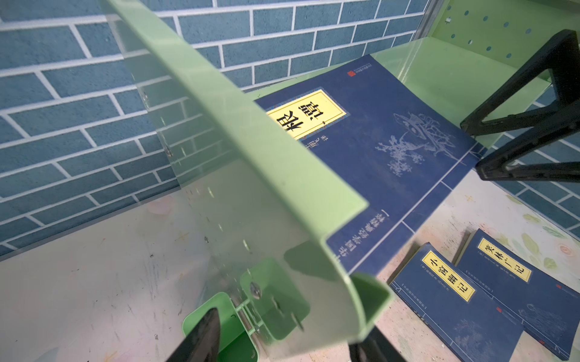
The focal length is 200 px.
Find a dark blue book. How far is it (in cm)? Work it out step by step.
Position in the image: (389, 145)
Opposite edges: (280, 90), (426, 218)
Size in pixels = √((426 - 280)² + (218 - 90)²) = 194 px
Real size ≈ 11.8 cm
Depth = focal length · real size / size in pixels = 200 · 11.8 / 194 = 12.2 cm
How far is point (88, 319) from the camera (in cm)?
32.9
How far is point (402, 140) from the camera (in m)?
0.132
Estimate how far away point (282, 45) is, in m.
0.418
